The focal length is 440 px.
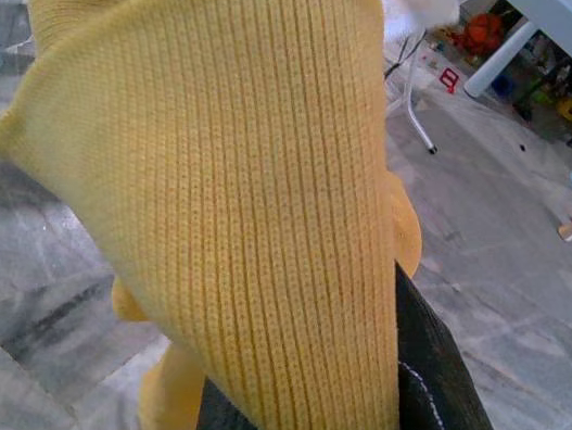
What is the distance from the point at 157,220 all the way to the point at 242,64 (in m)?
0.02

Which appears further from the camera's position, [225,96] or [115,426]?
[115,426]

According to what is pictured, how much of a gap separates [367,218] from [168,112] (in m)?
0.03

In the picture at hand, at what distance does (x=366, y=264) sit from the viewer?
6.0 cm

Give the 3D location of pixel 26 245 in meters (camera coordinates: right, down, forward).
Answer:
(-0.490, 0.059, 0.855)

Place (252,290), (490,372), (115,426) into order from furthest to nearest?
(490,372) → (115,426) → (252,290)

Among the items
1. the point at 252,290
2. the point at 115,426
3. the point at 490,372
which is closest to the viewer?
the point at 252,290

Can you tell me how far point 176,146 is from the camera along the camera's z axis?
0.203 feet

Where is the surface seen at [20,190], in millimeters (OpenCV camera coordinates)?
(-529, -48, 904)

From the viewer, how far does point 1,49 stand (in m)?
1.05

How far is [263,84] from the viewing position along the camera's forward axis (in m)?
0.06

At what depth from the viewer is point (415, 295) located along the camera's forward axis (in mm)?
75

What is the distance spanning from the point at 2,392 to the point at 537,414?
1.18 meters

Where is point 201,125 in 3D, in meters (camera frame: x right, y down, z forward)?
(-0.012, -0.012, 0.061)

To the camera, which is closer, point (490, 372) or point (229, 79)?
point (229, 79)

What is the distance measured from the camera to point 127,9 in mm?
65

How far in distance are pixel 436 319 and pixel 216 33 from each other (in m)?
0.06

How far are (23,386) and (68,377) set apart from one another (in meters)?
0.07

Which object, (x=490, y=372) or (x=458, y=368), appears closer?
(x=458, y=368)

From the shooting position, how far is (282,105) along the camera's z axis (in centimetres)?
6.0

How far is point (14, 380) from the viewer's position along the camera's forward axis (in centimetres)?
73.9

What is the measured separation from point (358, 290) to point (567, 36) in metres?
0.71

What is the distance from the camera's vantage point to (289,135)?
0.06m
